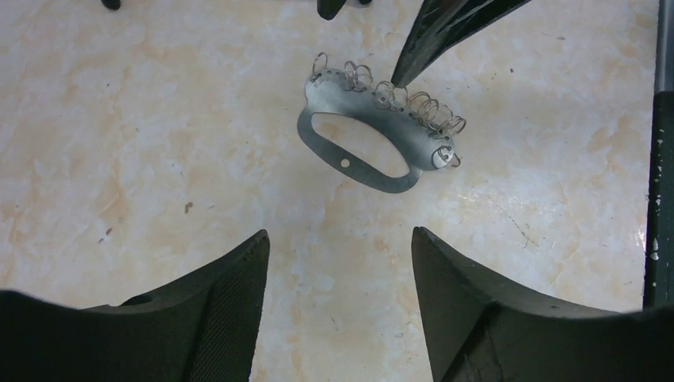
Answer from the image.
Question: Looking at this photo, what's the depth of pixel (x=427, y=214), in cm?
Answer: approx. 29.2 cm

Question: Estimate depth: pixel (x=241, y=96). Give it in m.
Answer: approx. 0.331 m

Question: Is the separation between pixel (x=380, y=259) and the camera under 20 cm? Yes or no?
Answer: no

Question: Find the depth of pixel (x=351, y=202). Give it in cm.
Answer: approx. 29.8 cm

